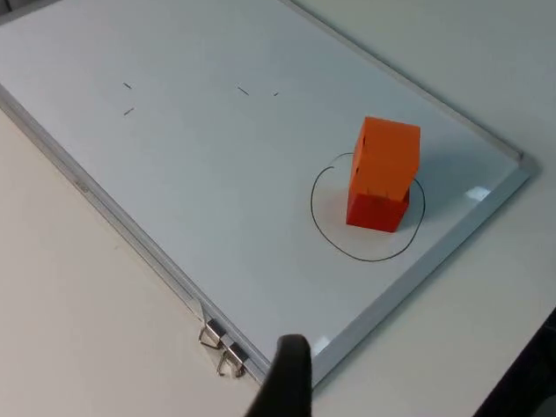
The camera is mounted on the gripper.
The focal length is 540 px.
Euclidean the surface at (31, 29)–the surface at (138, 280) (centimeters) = 39.0
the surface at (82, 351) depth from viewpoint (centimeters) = 45.4
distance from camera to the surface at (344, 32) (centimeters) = 73.2
